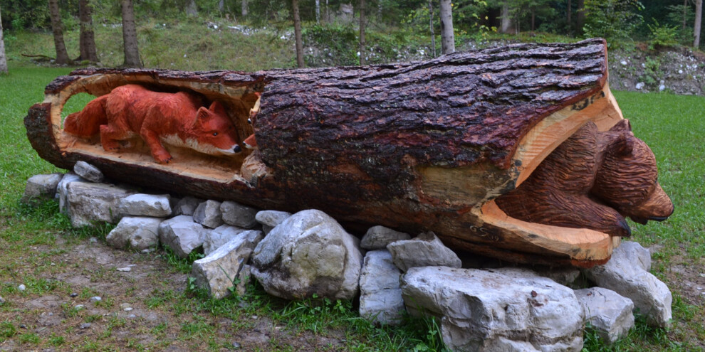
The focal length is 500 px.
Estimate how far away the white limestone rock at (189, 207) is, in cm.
456.6
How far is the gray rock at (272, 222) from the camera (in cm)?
381.2
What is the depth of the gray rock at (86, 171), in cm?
482.8
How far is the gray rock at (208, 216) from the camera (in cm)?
429.3
